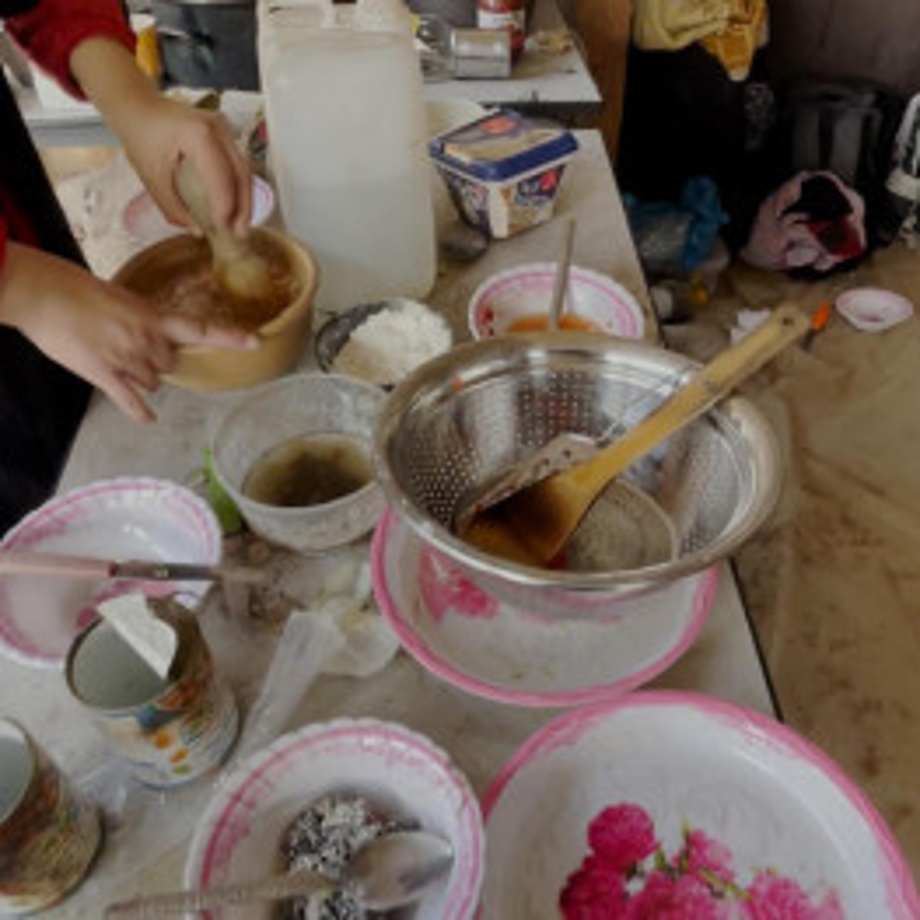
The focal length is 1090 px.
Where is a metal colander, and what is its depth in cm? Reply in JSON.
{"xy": [599, 404], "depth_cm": 74.6}
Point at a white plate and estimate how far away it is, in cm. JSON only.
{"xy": [519, 634], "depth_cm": 71.4}
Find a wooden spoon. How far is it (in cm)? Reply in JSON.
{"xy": [585, 480], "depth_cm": 69.6}
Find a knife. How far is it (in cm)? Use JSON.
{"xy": [96, 568], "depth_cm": 67.2}
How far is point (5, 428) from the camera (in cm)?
94.0
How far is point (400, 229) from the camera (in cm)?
94.9
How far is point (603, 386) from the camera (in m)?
0.738
